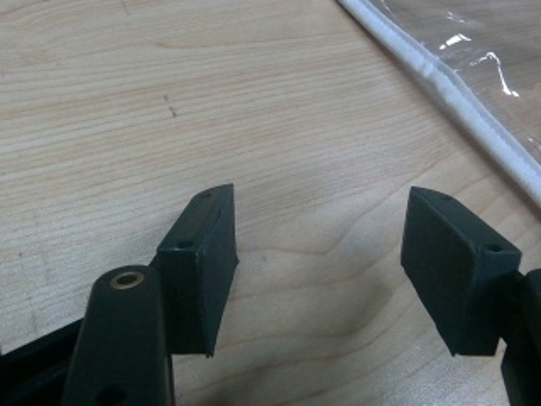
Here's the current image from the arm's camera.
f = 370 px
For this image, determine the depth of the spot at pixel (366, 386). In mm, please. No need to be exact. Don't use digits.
Ninety-seven millimetres
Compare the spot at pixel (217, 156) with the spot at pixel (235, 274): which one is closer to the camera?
The spot at pixel (235, 274)
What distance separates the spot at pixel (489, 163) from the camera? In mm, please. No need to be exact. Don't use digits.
One hundred forty millimetres
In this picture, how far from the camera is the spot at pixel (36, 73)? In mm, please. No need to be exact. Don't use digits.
One hundred forty-one millimetres
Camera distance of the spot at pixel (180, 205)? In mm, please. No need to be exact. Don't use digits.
One hundred nineteen millimetres
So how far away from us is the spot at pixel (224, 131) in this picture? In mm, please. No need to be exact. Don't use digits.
One hundred thirty-six millimetres
